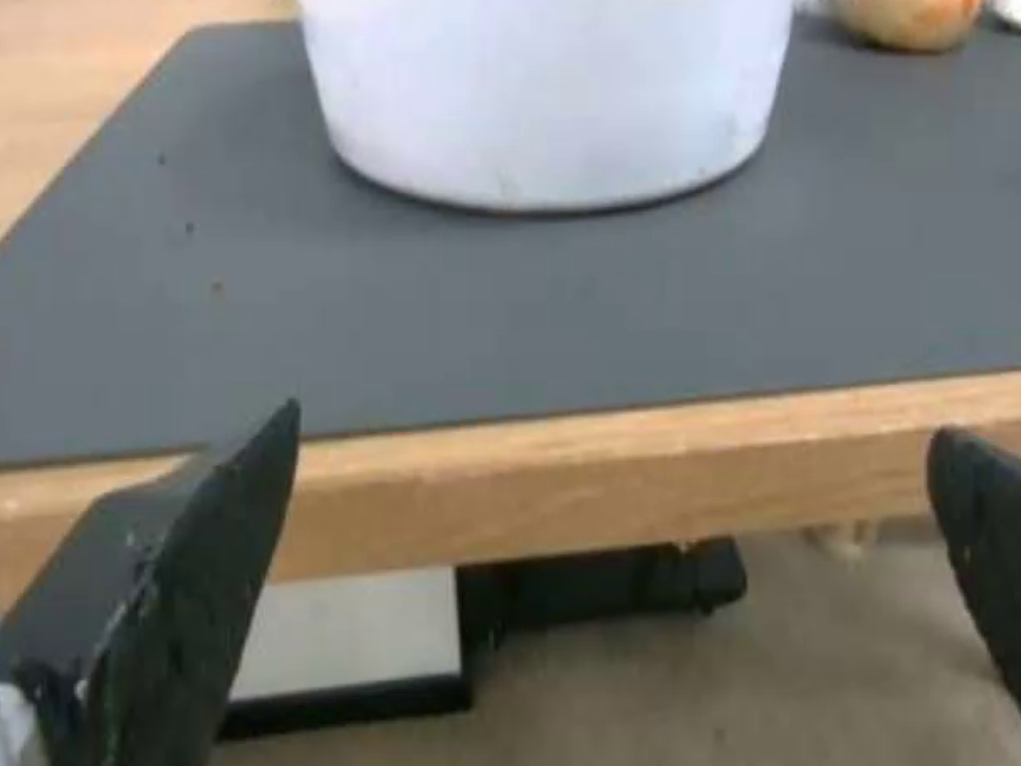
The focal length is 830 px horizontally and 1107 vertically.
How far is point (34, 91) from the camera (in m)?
0.42
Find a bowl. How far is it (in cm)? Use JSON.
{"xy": [546, 14], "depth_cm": 24.8}
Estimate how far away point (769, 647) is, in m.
1.21
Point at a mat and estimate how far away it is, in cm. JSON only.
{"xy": [919, 234], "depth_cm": 27.7}
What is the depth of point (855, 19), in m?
0.45
